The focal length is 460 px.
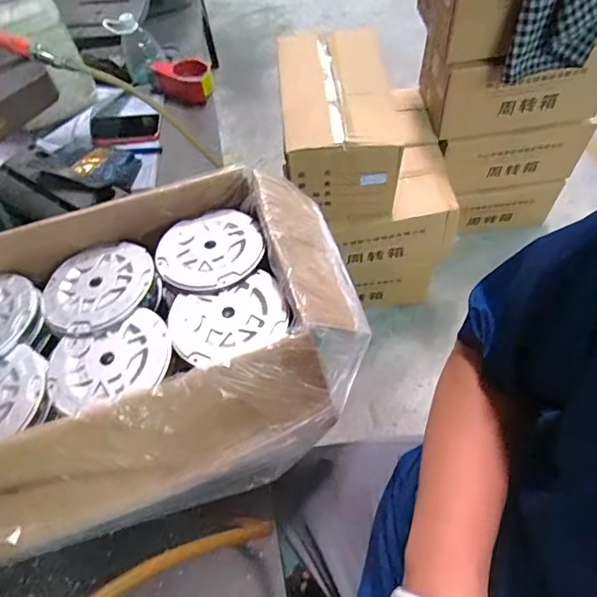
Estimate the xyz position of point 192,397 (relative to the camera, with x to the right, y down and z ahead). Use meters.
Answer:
(-0.103, 0.097, 0.470)

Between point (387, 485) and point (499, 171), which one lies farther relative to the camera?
point (499, 171)

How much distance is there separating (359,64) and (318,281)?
0.91 meters

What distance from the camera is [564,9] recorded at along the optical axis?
87.1cm

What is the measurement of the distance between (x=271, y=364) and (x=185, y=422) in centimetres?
10.3

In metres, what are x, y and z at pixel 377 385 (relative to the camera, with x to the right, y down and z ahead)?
(0.242, 0.261, 1.406)

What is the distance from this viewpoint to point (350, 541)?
21.93 inches

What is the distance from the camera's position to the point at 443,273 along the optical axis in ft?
4.87

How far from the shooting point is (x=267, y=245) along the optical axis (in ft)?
1.85

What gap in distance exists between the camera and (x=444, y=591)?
1.067 ft

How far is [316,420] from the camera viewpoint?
20.10 inches

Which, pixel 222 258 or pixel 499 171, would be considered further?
pixel 499 171

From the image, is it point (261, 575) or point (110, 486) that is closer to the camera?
point (110, 486)

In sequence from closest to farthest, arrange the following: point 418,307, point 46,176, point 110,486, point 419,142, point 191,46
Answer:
1. point 110,486
2. point 46,176
3. point 419,142
4. point 418,307
5. point 191,46

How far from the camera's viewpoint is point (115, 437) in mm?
468

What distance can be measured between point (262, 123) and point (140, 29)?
3.187ft

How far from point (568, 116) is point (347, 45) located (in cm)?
61.7

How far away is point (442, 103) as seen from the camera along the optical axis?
43.97 inches

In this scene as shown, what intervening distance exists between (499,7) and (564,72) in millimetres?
258

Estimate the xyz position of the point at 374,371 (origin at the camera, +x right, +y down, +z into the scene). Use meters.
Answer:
(0.236, 0.222, 1.425)

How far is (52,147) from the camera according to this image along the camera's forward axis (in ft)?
2.97

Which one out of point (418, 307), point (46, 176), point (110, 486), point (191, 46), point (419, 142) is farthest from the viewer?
point (191, 46)

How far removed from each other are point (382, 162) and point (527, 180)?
65.7 centimetres
